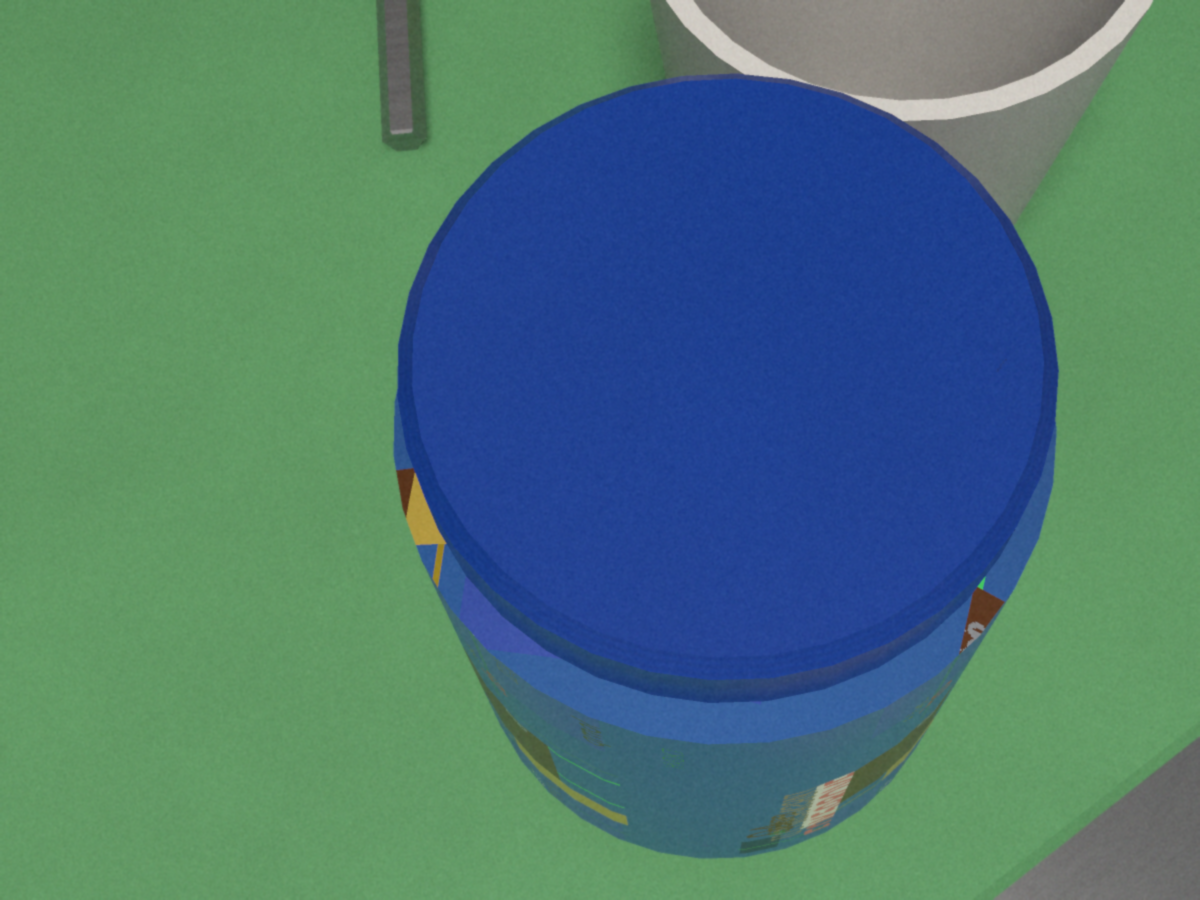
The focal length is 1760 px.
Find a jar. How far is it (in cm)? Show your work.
Location: (724, 449)
Edge pixels: (418, 269), (992, 624)
Size in pixels = √((992 - 418)² + (624 - 269)²) = 675 px
Real size ≈ 7.8 cm
Distance = focal length · real size / size in pixels = 1760 · 7.8 / 675 = 20.3 cm
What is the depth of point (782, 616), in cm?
18.6
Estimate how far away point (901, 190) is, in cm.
20.4
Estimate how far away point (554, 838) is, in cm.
30.0
